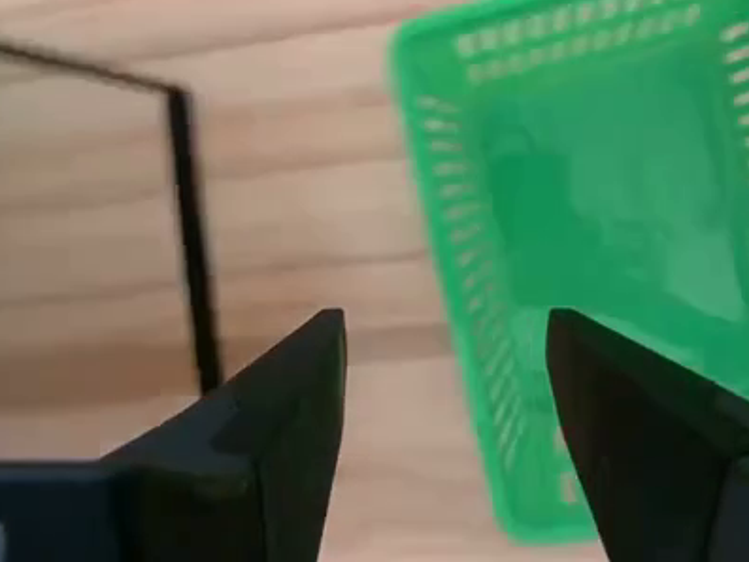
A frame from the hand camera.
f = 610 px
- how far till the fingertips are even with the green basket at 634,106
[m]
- Approximately 0.124 m
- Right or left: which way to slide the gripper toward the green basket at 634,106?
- Right
